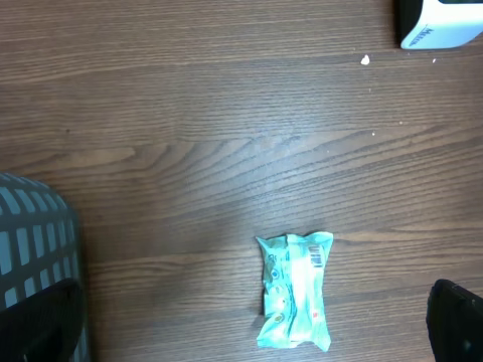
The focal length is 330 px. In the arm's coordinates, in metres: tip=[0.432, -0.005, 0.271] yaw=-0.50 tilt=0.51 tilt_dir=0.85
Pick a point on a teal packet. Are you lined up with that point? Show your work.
Teal packet: at (295, 254)
Where the gripper would land: (221, 220)
Offset right in the image ≈ 0.078 m
Offset up in the image ≈ -0.035 m
Image right, in the arm's axes = (cos(yaw), sin(yaw)) = (cos(-0.50), sin(-0.50)) = (0.878, -0.479)
Image up, in the arm's axes = (-sin(yaw), cos(yaw)) = (0.479, 0.878)
Move = offset right × image right + offset up × image up = 0.078 × (0.878, -0.479) + (-0.035) × (0.479, 0.878) = (0.052, -0.068) m
Goal = tip + move = (0.432, -0.005) + (0.052, -0.068) = (0.484, -0.073) m
Length of the move = √(0.052² + (-0.068)²) = 0.086 m
Lined up (within 0.02 m)? 0.086 ≥ 0.02, so no
